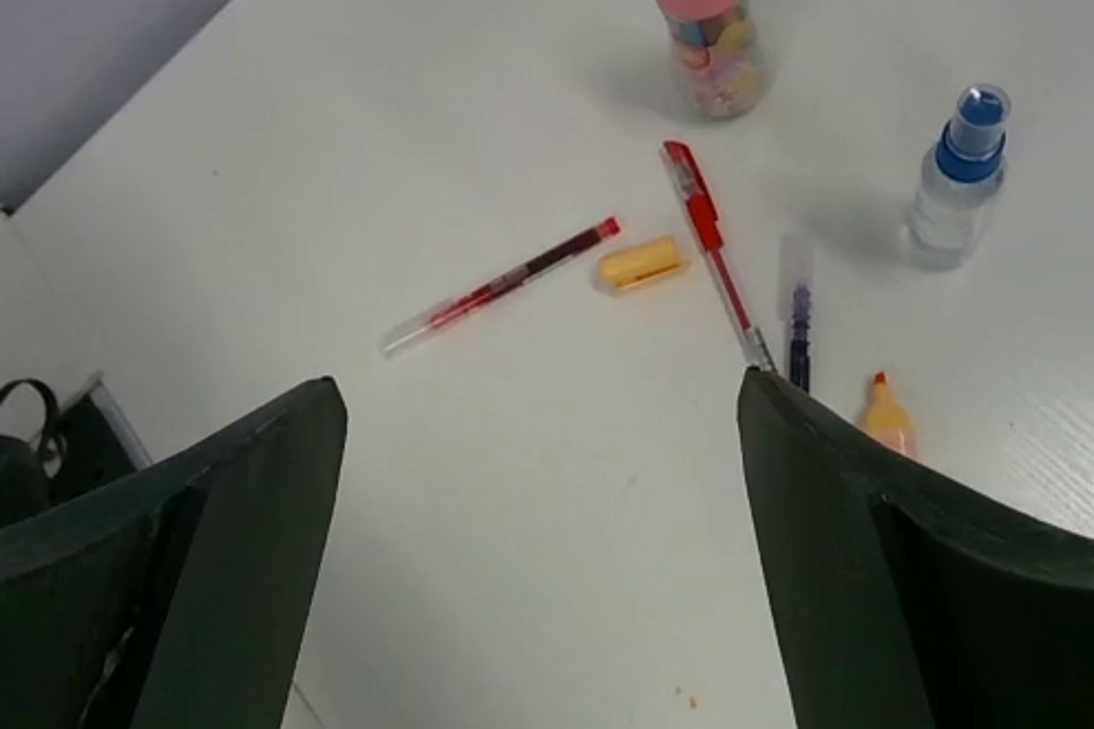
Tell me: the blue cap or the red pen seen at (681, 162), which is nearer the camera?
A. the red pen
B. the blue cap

B

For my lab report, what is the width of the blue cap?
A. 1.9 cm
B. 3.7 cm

A

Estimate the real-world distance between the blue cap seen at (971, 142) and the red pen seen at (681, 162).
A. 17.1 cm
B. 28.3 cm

A

